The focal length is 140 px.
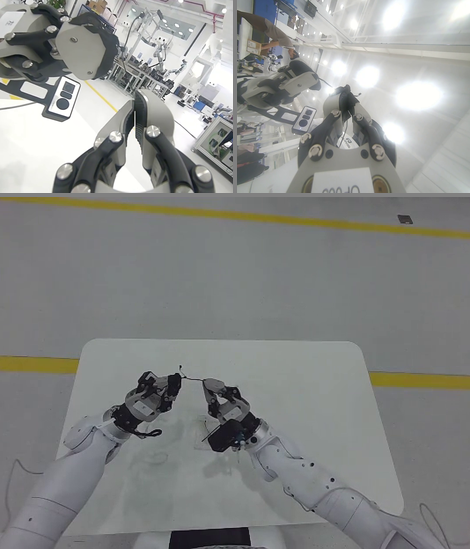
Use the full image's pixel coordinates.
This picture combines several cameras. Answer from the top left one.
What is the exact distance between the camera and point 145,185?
136.4 centimetres

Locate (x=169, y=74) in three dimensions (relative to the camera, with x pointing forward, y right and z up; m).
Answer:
(4.075, 1.679, 0.669)

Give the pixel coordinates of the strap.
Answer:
(126,70)

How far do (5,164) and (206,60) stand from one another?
7402 millimetres

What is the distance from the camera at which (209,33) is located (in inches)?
219.68

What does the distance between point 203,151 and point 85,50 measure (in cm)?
310.6

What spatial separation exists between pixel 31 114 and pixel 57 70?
1.328 ft

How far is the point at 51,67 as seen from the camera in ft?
0.43

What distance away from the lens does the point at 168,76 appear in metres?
4.02

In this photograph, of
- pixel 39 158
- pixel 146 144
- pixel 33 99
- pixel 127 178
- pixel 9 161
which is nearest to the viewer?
pixel 146 144

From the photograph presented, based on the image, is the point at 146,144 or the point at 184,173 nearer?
the point at 184,173

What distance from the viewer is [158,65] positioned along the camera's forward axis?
3.75 meters

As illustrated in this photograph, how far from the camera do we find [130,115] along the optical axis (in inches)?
4.08

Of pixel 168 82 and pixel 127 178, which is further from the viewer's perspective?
pixel 168 82

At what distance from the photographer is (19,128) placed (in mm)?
402

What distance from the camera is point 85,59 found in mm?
133

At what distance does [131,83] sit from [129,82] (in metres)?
0.25

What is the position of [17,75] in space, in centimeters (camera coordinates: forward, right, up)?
(15.0, -9.5, 2.0)
